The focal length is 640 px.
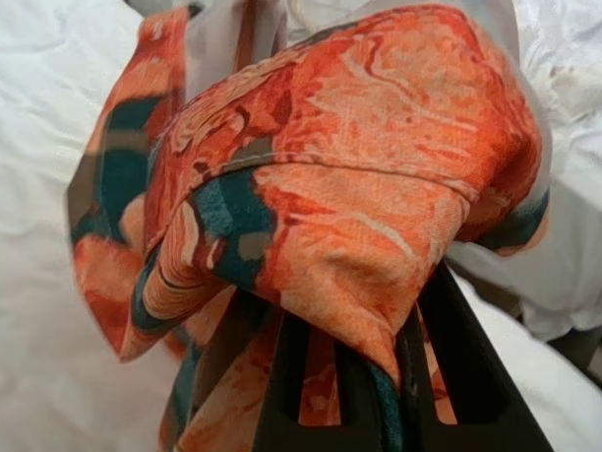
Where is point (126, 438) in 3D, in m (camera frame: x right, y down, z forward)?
(-0.114, 0.139, 0.411)

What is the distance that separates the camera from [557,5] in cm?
130.9

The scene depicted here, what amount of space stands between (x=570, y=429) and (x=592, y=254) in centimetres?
54.6

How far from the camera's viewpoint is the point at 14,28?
2.311ft

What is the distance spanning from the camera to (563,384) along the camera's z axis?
2.128 ft

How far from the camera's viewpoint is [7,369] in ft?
1.394

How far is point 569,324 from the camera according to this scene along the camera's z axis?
117.0cm

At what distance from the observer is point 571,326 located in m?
1.171

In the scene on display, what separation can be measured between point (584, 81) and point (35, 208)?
97.4 centimetres

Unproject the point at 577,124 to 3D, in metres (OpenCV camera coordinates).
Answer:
(0.477, -0.174, 1.102)

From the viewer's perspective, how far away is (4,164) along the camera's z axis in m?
0.559

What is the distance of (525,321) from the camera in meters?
1.202

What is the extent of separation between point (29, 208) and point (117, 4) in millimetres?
406

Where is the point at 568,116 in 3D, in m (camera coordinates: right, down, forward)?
(0.458, -0.186, 1.099)

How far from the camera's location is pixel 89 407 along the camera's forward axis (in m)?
0.419
